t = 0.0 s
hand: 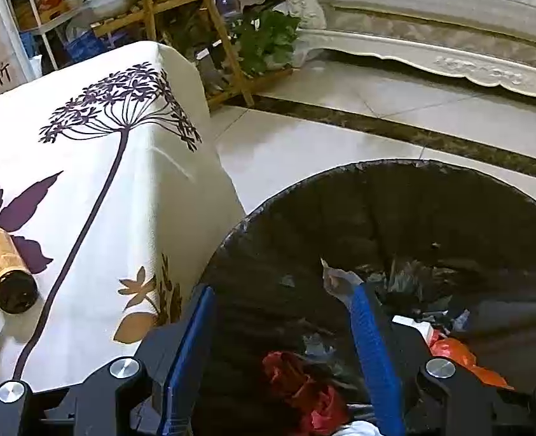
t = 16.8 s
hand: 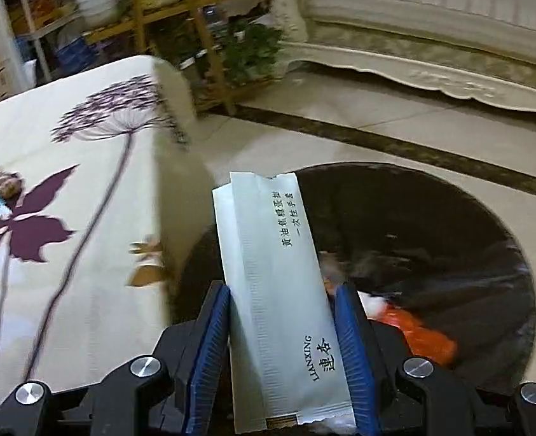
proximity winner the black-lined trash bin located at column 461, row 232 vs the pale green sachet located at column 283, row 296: The pale green sachet.
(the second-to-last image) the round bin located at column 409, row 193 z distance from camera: 31 centimetres.
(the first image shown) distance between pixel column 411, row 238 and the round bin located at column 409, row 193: 5 centimetres.
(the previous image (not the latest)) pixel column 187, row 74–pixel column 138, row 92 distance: 15 centimetres.
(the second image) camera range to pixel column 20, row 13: 107 centimetres.
